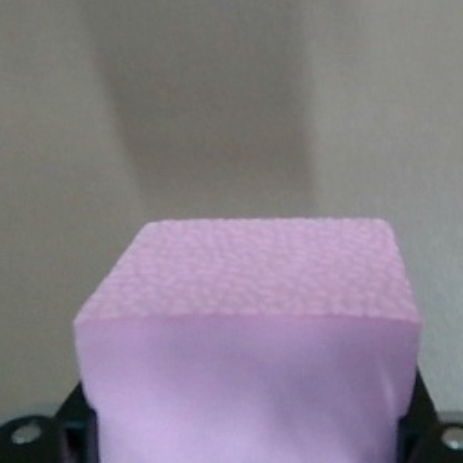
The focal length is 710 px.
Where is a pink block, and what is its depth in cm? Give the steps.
Location: (248, 347)
Edge pixels: (84, 388), (411, 388)
Size in pixels = 411 − 84 = 327 px
Actual size ≈ 5.8 cm
Distance = focal length × actual size / size in pixels = 710 × 5.8 / 327 = 12.6 cm
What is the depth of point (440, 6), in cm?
25.4
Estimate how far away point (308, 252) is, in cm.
15.2
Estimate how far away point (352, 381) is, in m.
0.123
